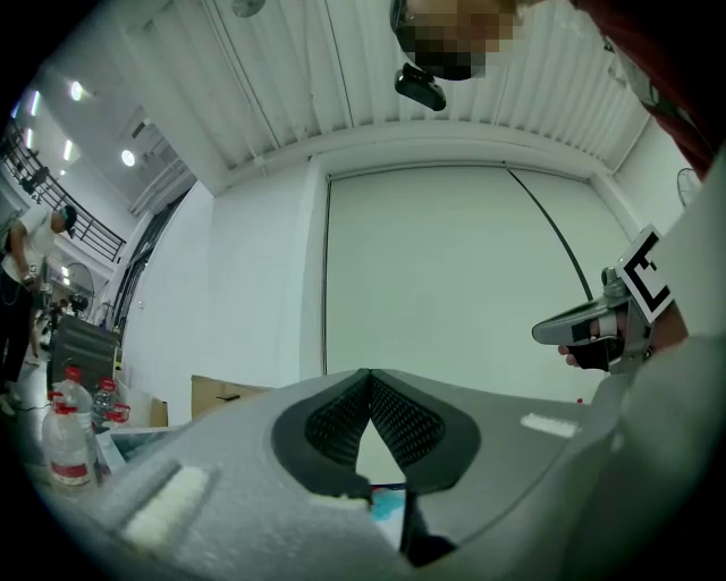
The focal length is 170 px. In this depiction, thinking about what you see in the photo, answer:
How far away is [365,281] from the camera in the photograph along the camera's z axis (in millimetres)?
886

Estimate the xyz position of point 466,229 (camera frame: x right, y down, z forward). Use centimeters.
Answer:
(61.6, -34.7, 93.1)

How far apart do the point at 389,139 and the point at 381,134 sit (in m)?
0.074

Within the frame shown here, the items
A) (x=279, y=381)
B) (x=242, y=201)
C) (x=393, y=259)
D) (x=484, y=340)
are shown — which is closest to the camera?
(x=279, y=381)

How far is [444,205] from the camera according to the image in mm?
1027

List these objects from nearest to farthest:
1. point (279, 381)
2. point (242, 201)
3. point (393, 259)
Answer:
1. point (279, 381)
2. point (393, 259)
3. point (242, 201)

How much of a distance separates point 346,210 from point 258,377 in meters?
1.084

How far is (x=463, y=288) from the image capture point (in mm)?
797

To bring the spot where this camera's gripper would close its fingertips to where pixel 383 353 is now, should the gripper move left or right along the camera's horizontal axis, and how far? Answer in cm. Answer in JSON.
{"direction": "right", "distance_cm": 7.3}

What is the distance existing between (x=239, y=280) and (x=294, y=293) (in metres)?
0.367

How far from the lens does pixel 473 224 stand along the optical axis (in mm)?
942

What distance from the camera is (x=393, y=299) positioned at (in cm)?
82.9

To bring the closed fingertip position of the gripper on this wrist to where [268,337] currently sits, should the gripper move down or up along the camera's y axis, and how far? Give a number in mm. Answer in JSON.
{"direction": "down", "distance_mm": 155}

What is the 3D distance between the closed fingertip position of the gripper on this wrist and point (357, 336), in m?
0.696

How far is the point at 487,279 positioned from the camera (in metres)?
0.795

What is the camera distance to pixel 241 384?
1.823 ft

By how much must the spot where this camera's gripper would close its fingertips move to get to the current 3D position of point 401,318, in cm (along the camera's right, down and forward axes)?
(15.7, 9.6, 67.7)

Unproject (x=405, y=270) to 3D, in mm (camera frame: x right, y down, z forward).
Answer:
(207, -83, 880)

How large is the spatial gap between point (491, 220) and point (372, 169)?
99.5cm

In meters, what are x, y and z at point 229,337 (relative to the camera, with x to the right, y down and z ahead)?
(-0.630, 0.237, 0.652)

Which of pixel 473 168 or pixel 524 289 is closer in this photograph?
pixel 524 289

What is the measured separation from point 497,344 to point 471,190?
1087 mm

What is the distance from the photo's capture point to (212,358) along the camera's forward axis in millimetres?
622

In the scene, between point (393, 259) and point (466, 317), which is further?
point (393, 259)

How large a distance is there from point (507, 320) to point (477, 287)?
0.229 m

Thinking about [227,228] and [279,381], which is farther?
[227,228]

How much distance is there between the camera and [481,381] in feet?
2.034
